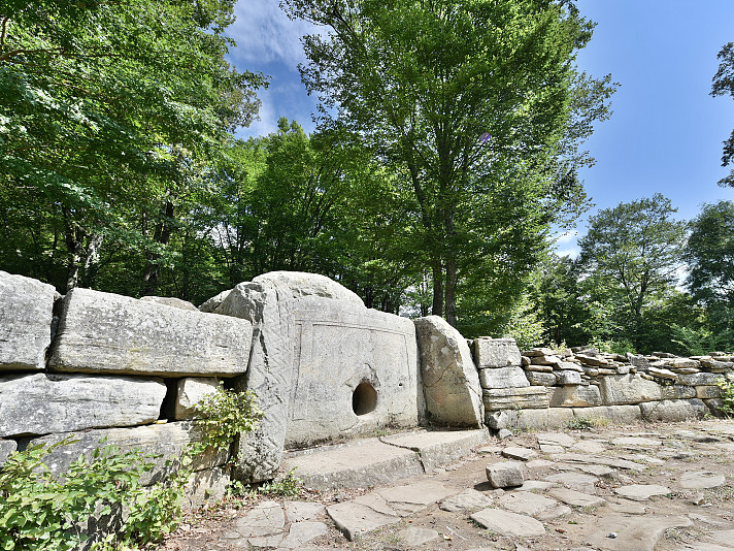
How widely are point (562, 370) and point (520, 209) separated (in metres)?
4.33

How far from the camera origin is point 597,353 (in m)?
6.52

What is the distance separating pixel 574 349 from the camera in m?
8.77

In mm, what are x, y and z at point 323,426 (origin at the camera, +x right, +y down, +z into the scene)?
(-445, 1553, 3730)

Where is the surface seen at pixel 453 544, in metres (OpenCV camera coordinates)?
(0.51, 1.59, 2.12)

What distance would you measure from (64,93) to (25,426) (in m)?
7.07

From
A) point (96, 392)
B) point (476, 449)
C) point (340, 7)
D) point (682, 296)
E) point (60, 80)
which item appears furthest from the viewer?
point (682, 296)

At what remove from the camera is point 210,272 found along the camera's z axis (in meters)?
14.2

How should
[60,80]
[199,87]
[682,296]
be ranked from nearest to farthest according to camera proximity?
[60,80], [199,87], [682,296]

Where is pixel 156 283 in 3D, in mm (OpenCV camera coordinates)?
(-7596, 274, 13297)

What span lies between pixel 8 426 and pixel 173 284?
14.3m

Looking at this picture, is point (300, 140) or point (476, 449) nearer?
point (476, 449)

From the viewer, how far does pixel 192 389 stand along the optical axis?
109 inches

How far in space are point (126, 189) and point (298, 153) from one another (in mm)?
6292

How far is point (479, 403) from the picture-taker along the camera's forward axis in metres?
4.95

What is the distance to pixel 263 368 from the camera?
313cm

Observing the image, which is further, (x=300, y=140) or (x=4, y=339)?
(x=300, y=140)

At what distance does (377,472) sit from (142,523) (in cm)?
182

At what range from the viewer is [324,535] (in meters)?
2.30

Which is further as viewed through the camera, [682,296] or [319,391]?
[682,296]

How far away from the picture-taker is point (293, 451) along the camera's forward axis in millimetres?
3508

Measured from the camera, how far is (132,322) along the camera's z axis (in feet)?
8.01

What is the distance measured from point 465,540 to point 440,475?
56.2 inches
